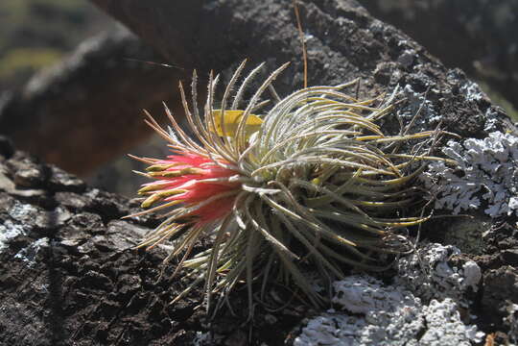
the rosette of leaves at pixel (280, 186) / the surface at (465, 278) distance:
7 cm
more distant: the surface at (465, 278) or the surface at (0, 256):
the surface at (0, 256)
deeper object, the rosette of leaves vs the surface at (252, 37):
the surface at (252, 37)
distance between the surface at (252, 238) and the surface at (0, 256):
10 cm
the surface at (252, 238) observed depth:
27 cm
